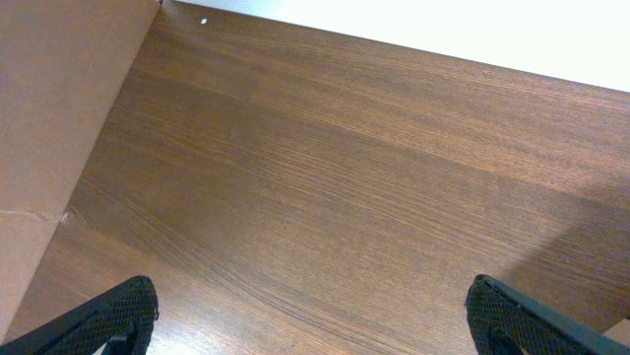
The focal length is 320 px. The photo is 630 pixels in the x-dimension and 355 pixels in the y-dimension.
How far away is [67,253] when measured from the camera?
0.520 meters

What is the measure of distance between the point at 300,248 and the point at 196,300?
0.171m

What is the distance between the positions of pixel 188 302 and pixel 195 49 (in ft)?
1.357

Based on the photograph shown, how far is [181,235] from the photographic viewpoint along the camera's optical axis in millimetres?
485

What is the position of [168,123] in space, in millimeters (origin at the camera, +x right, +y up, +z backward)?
(-246, 91, -531)

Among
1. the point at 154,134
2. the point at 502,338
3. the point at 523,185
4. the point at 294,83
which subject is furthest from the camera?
the point at 154,134

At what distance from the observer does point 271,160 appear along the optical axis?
480 mm

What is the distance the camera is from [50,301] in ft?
1.669

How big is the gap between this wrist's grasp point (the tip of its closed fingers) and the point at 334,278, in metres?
0.347

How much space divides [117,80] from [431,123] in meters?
0.534

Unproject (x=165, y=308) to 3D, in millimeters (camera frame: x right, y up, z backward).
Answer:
(-221, -190, -466)

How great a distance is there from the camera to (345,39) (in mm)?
497

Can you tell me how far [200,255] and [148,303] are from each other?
0.406 meters

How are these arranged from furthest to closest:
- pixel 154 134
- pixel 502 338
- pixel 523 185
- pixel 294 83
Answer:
pixel 154 134, pixel 294 83, pixel 523 185, pixel 502 338

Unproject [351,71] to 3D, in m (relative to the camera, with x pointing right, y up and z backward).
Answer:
(0.054, 0.162, -0.484)

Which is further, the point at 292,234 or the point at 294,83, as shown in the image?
the point at 294,83

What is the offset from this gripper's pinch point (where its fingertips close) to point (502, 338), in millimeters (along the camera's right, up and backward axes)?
(49, -7, 14)

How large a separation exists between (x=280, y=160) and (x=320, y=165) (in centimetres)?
6.2

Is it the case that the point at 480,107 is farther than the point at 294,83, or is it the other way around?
the point at 294,83

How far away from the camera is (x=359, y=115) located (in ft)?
1.530

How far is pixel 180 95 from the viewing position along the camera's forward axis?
1.769 feet

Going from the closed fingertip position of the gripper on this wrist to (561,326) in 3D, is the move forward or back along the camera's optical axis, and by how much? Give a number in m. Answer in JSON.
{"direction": "back", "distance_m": 0.032}

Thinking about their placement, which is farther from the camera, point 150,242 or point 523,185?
point 150,242

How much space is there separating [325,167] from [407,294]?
0.201 m

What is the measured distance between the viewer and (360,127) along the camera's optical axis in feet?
1.519

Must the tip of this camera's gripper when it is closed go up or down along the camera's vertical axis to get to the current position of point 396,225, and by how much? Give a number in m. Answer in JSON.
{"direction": "down", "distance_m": 0.029}

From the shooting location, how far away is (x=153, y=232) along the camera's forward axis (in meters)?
0.496
